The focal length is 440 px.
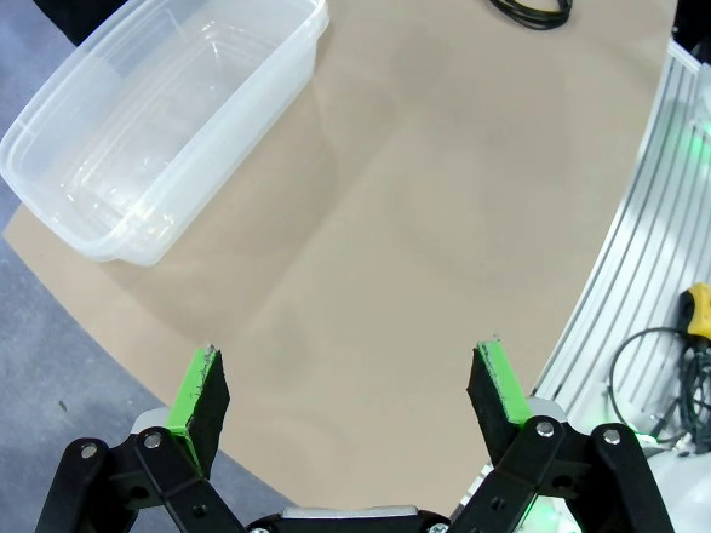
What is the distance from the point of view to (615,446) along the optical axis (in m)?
0.09

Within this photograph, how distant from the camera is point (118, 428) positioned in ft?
3.96

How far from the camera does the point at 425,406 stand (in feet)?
1.27

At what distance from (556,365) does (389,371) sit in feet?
0.94

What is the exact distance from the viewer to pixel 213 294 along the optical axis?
0.41m

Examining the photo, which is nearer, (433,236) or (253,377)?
(253,377)

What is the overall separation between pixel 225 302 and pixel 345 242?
0.425 ft

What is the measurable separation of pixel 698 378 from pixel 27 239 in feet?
3.12

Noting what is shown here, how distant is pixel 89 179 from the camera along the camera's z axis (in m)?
0.42

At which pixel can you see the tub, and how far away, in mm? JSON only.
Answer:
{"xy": [168, 114], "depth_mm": 450}

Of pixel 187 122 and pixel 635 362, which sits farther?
pixel 635 362

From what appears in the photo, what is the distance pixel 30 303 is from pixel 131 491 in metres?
1.65

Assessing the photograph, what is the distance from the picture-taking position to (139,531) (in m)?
1.13

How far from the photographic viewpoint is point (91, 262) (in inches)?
16.26

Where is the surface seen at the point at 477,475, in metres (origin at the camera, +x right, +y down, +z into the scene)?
(0.116, 0.197, 0.372)

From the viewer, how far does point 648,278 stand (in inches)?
22.99

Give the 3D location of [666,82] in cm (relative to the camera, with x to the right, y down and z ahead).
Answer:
(65.4, -38.9, 69.9)

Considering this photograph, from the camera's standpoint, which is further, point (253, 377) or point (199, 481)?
point (253, 377)
